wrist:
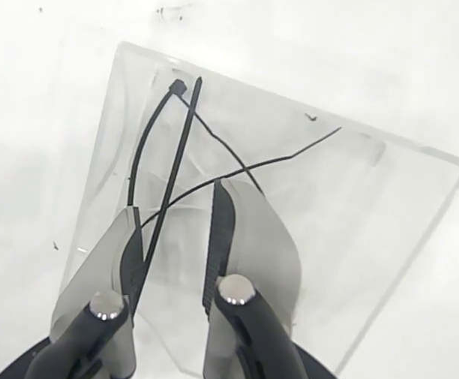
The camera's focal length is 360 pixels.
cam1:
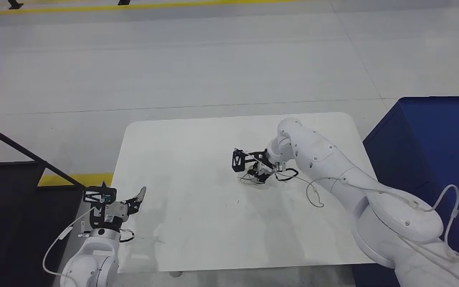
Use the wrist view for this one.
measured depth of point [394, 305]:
15.9 centimeters.
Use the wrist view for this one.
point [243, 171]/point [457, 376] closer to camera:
Point [243, 171].
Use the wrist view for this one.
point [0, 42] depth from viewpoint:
12.6 centimeters.
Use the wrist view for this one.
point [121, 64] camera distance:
13.0 centimeters.
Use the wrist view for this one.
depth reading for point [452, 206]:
14.7 centimeters.
